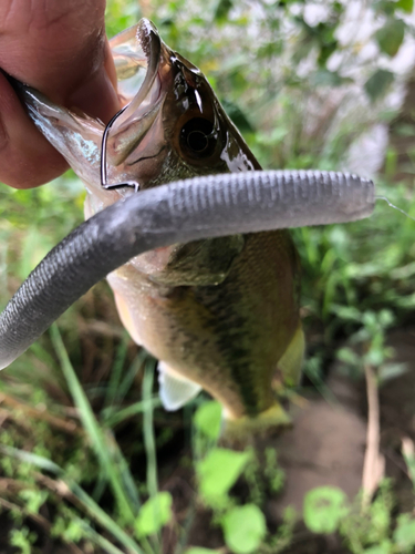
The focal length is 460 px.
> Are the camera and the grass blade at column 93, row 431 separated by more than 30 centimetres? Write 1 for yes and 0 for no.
0
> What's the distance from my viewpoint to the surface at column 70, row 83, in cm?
11.5 centimetres.
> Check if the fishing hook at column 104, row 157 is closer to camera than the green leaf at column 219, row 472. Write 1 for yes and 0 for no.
1
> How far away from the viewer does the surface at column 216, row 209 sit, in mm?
76 millimetres.
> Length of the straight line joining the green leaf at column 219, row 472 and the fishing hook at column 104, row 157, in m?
0.185 metres.
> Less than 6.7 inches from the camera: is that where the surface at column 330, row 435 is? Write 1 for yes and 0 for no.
0
